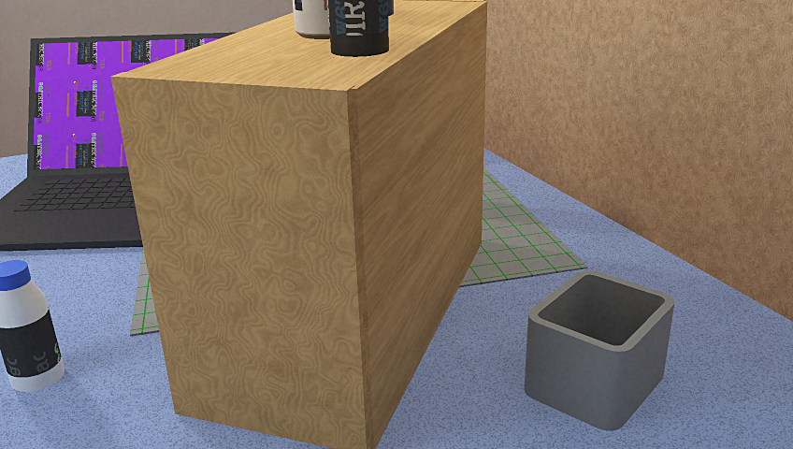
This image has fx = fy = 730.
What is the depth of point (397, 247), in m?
0.55
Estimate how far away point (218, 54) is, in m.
0.54
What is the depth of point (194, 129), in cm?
47.9
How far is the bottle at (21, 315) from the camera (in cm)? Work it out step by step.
Real size: about 11.5 cm
Edges: (7, 261), (40, 388)
Size in the image = sqrt((40 - 7)^2 + (388 - 261)^2) = 131 px
Depth = focal length * real size / size in the image = 730 * 11.5 / 131 = 64.1 cm
